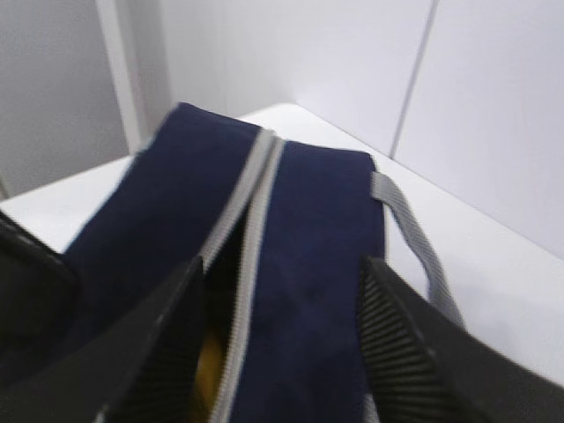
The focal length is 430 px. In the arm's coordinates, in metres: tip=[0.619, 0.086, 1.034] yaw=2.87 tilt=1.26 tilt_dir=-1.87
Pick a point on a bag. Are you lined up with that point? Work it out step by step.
Bag: at (253, 220)
Going straight down, the gripper lands at: (266, 384)
Error right in the image ≈ -0.007 m
Error up in the image ≈ 0.066 m
Image right, in the arm's axes = (cos(yaw), sin(yaw)) = (cos(2.87), sin(2.87)) = (-0.963, 0.268)
Image up, in the arm's axes = (-sin(yaw), cos(yaw)) = (-0.268, -0.963)
Move = error right × image right + error up × image up = -0.007 × (-0.963, 0.268) + 0.066 × (-0.268, -0.963) = (-0.011, -0.065) m
Target = tip + move = (0.619, 0.086) + (-0.011, -0.065) = (0.608, 0.021) m
Length of the move = √((-0.011)² + (-0.065)²) = 0.066 m
Lined up (within 0.02 m)? 0.066 ≥ 0.02, so no
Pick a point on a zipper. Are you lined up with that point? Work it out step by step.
Zipper: at (261, 197)
Going straight down, the gripper lands at: (266, 384)
Error right in the image ≈ -0.004 m
Error up in the image ≈ 0.078 m
Image right, in the arm's axes = (cos(yaw), sin(yaw)) = (cos(2.87), sin(2.87)) = (-0.963, 0.268)
Image up, in the arm's axes = (-sin(yaw), cos(yaw)) = (-0.268, -0.963)
Move = error right × image right + error up × image up = -0.004 × (-0.963, 0.268) + 0.078 × (-0.268, -0.963) = (-0.017, -0.076) m
Target = tip + move = (0.619, 0.086) + (-0.017, -0.076) = (0.602, 0.010) m
Length of the move = √((-0.017)² + (-0.076)²) = 0.078 m
Lined up (within 0.02 m)? 0.078 ≥ 0.02, so no
